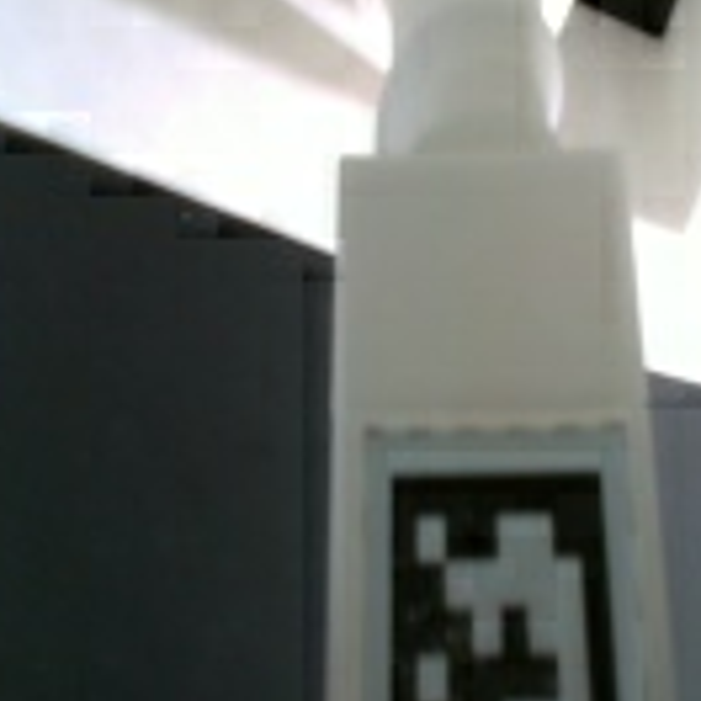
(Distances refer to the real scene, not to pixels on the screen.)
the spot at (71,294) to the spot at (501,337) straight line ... 154 mm
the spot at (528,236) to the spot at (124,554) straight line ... 201 mm
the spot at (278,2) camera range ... 133 mm
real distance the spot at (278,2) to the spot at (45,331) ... 107 mm
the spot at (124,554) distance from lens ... 256 mm
